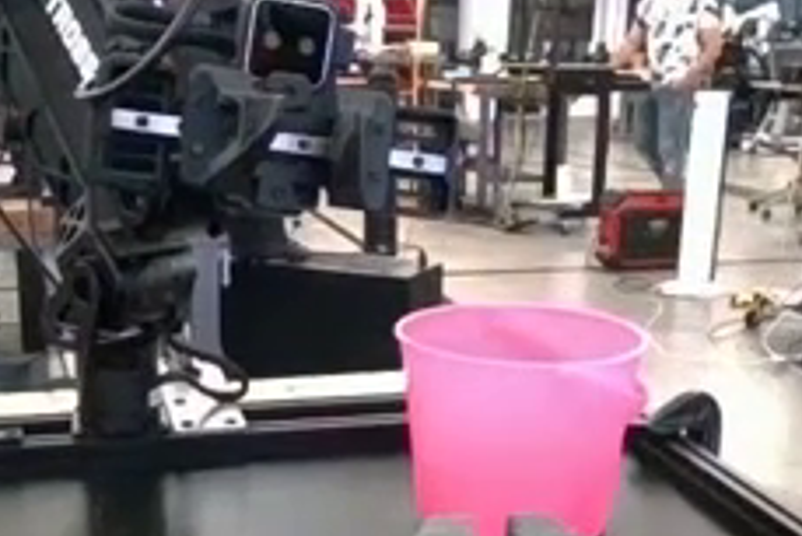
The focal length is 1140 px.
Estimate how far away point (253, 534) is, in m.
0.66
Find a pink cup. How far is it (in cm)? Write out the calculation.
Position in the image: (527, 394)
Endpoints: (411, 429), (625, 429)
Apparent span = 625 - 411 = 214 px
Physical span: about 11.8 cm
Distance from the camera = focal length * physical span / apparent span = 1140 * 11.8 / 214 = 62.9 cm
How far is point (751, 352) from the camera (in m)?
4.38
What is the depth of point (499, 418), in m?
0.60
